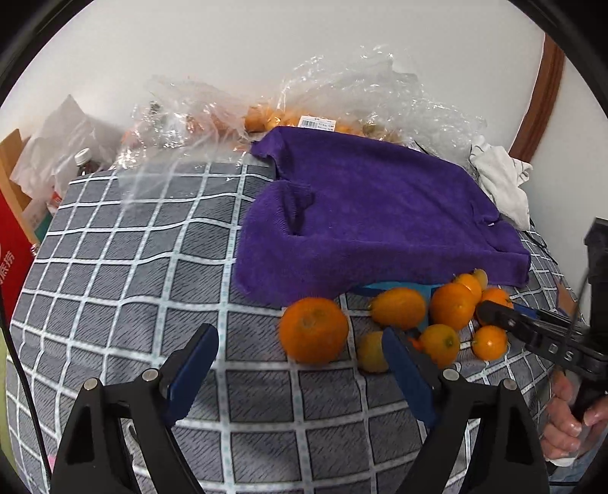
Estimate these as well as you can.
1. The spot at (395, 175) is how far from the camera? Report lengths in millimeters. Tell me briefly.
The camera is 298 millimetres from the spot at (395, 175).
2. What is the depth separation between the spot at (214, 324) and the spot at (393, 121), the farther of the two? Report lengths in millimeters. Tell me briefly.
Around 210 millimetres deeper.
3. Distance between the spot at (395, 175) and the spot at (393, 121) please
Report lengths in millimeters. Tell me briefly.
Estimated: 149 millimetres.
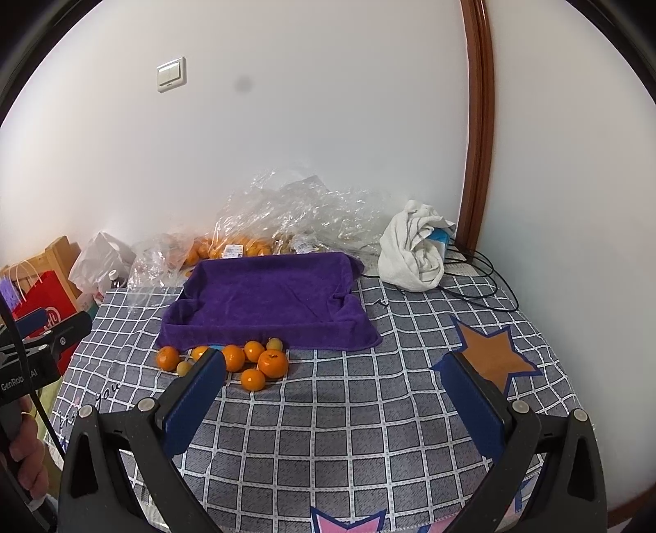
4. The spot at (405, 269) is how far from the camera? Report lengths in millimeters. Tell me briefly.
The camera is 448 millimetres from the spot at (405, 269).
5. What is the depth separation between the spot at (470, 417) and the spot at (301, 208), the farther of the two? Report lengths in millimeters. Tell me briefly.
Around 524 millimetres deeper.
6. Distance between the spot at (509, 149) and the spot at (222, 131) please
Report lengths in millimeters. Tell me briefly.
Estimated: 704 millimetres.
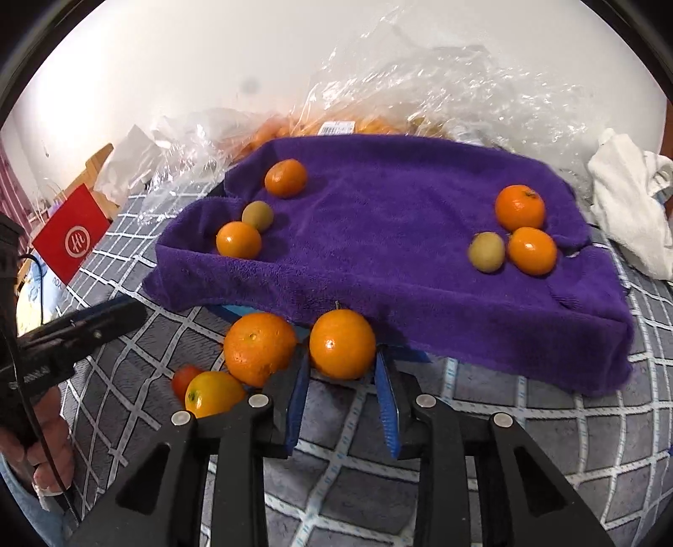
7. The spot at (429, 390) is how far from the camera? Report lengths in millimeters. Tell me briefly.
The camera is 116 millimetres from the spot at (429, 390).
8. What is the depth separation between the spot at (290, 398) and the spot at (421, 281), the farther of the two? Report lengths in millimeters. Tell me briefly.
Around 74 millimetres deeper.
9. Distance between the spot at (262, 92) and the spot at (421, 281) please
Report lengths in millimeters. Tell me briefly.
Estimated: 461 millimetres.
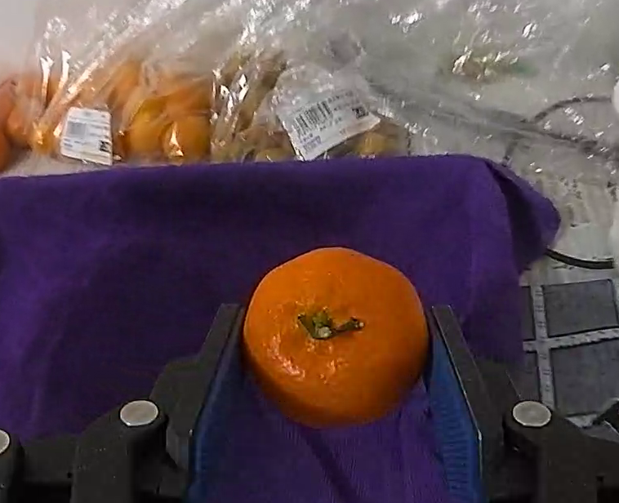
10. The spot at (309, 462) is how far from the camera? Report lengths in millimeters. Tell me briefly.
The camera is 199 millimetres from the spot at (309, 462).
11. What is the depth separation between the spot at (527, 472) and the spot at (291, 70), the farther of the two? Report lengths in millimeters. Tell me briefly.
Around 224 millimetres deeper.
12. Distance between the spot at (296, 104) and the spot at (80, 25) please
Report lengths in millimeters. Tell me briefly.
Estimated: 195 millimetres.
